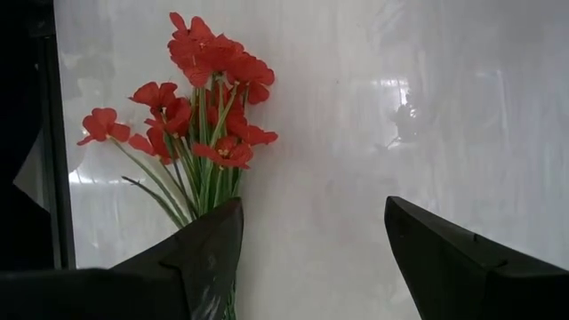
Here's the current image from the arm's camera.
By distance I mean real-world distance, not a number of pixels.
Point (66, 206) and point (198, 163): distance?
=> The distance is about 0.132 m.
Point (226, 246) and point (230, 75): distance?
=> The distance is about 0.119 m.
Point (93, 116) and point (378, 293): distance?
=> The distance is about 0.241 m.
